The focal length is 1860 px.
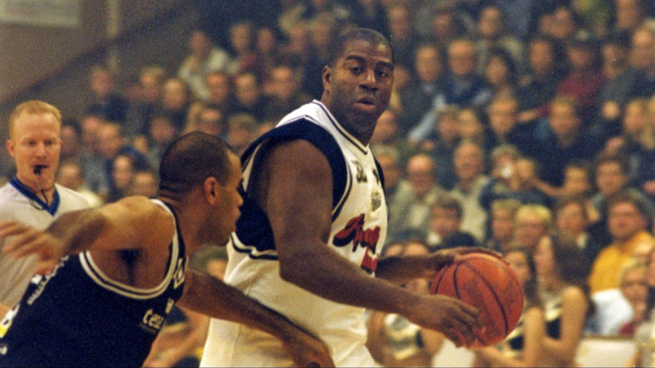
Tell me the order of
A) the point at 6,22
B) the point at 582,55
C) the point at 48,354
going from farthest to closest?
the point at 6,22 > the point at 582,55 > the point at 48,354

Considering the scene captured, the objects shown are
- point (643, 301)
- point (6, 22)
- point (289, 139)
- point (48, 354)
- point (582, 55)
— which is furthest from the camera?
point (6, 22)

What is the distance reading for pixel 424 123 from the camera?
14937 millimetres

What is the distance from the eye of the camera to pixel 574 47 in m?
14.0

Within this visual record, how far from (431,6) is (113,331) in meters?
10.9

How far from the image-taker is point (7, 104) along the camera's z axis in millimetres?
21672

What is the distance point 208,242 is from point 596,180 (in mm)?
6734

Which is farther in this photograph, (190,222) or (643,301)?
(643,301)

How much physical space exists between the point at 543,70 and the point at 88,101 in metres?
6.68

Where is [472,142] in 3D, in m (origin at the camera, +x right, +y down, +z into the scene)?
(1.08, -0.31, 13.82)

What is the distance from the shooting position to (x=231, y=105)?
1645 cm

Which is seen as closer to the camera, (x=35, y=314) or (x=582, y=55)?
(x=35, y=314)

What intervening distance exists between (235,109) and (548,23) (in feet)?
10.0

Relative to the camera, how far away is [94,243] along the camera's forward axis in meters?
4.92

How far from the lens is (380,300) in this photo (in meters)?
5.79

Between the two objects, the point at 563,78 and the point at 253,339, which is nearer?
the point at 253,339

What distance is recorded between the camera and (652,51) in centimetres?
1319

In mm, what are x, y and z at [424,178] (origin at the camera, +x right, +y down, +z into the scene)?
(722, -42, 13852)

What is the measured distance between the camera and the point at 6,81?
70.8ft

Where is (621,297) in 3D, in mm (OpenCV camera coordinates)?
(1774, 684, 11219)

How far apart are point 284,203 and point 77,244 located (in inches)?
55.0

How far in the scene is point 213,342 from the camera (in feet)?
23.0

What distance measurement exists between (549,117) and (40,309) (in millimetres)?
8569
